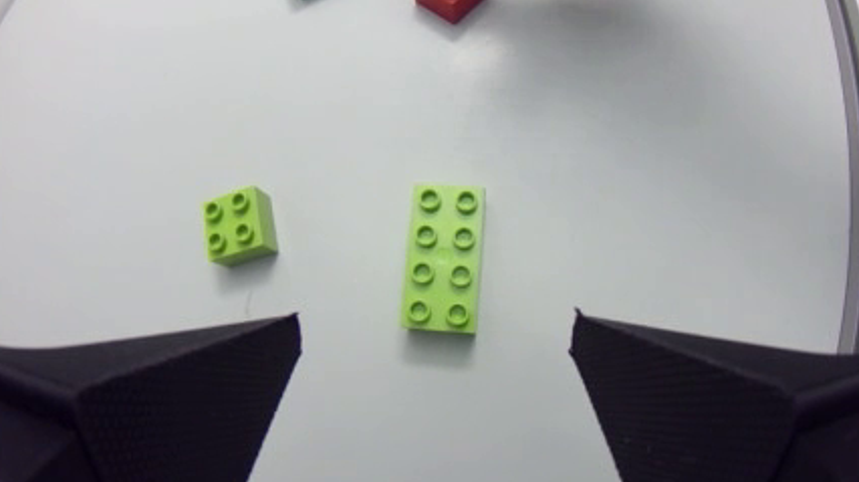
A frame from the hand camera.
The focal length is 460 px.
1. Tell me how far into the scene the small lime brick near 236,224 sits, measured from the camera. I need it in millimeters. No need to be exact.
204 mm.
2. Grasp planning: width of the long lime brick near 448,257 (millimeters)? No need to be exact.
31 mm.
3. Along whichever side is longest, how long is the long lime brick near 448,257 (millimeters)? No need to be exact.
62 mm.
4. Say how far the long lime brick near 448,257 is from the small lime brick near 236,224. I need it in millimeters. No need to be exact.
101 mm.
5. What's the camera depth reading for the long lime brick near 448,257 (millimeters)? No need to be exact.
191 mm.
